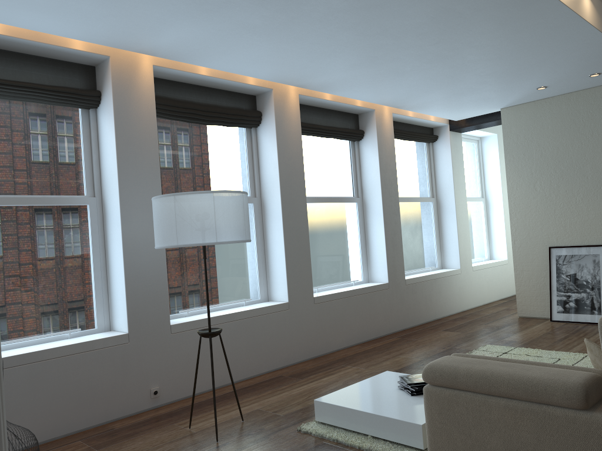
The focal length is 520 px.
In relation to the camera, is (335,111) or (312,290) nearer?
(312,290)

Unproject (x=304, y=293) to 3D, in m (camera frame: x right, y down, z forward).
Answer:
(0.04, 0.76, 5.81)

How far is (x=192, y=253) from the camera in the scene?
5209 millimetres

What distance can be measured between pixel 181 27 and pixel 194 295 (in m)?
2.54

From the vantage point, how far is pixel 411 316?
7253mm

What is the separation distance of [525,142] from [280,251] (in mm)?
3963

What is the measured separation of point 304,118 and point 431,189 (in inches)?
121

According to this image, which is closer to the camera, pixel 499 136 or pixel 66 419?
pixel 66 419

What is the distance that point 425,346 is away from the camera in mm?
6002

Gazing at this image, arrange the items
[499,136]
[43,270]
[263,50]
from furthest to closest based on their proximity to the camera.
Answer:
[499,136] > [263,50] > [43,270]

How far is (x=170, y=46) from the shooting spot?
4.24 metres

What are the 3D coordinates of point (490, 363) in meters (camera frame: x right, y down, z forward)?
(0.90, 0.66, 2.49)

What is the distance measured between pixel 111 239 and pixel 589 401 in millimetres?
3714

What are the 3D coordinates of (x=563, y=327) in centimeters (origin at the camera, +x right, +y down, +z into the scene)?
(326, 127, 647)

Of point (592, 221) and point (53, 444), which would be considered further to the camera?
point (592, 221)

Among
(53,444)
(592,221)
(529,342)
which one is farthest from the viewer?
(592,221)

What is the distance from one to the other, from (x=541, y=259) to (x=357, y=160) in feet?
9.42

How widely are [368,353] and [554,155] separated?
3725 millimetres

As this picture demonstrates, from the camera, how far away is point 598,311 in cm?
654

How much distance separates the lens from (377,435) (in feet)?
11.1

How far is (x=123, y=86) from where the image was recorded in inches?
175

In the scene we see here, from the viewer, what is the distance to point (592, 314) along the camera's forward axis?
21.6 feet

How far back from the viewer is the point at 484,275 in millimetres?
8887
